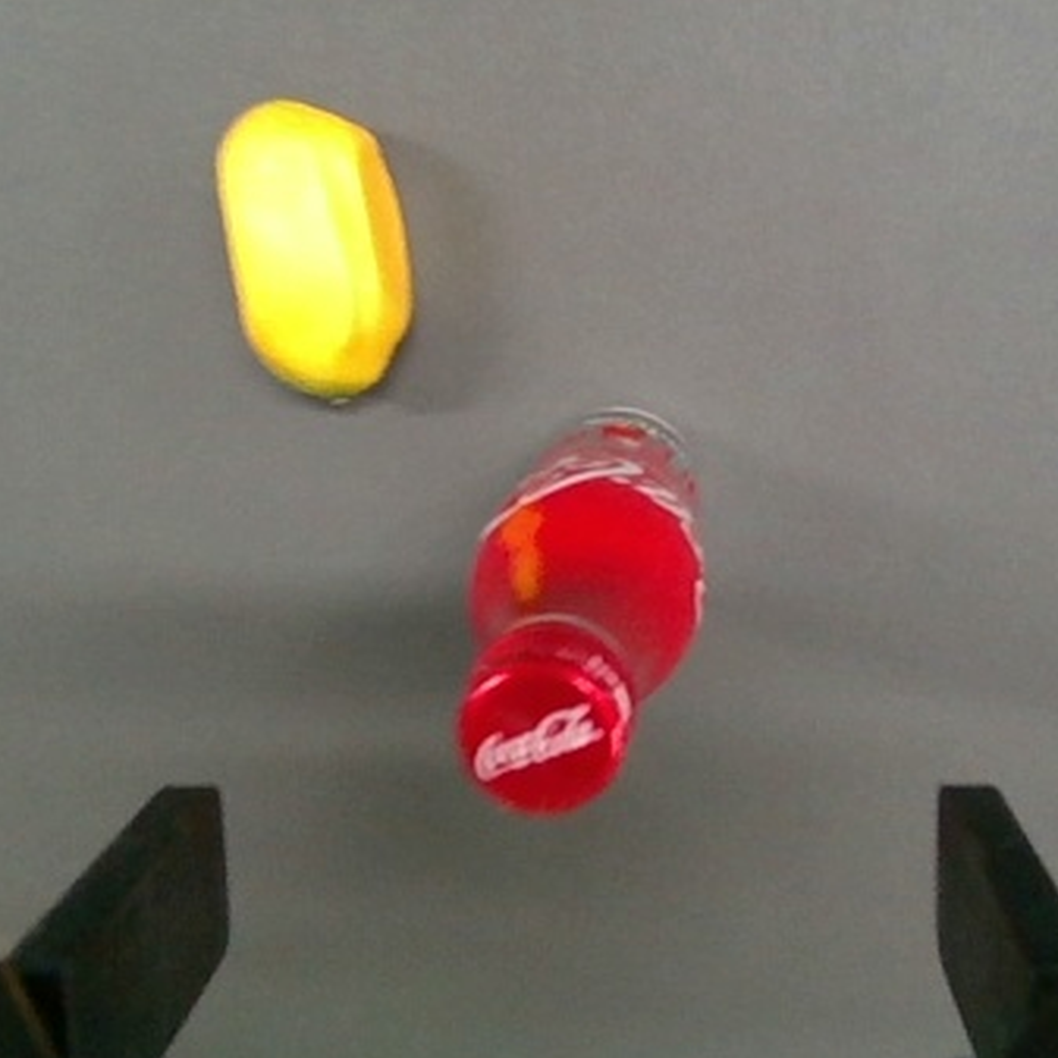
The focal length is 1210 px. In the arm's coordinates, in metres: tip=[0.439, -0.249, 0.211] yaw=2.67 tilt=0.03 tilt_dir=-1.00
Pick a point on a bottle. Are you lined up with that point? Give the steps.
Bottle: pixel (569, 660)
Spot straight below the gripper: (580, 734)
Error right in the picture ≈ -0.001 m
Error up in the picture ≈ 0.009 m
Picture right, in the arm's axes = (cos(yaw), sin(yaw)) = (cos(2.67), sin(2.67)) = (-0.891, 0.454)
Picture up, in the arm's axes = (-sin(yaw), cos(yaw)) = (-0.454, -0.891)
Move = error right × picture right + error up × picture up = -0.001 × (-0.891, 0.454) + 0.009 × (-0.454, -0.891) = (-0.003, -0.008) m
Goal = tip + move = (0.439, -0.249) + (-0.003, -0.008) = (0.436, -0.257) m
Length of the move = √((-0.003)² + (-0.008)²) = 0.009 m
Lined up (within 0.02 m)? 0.009 < 0.02, so yes
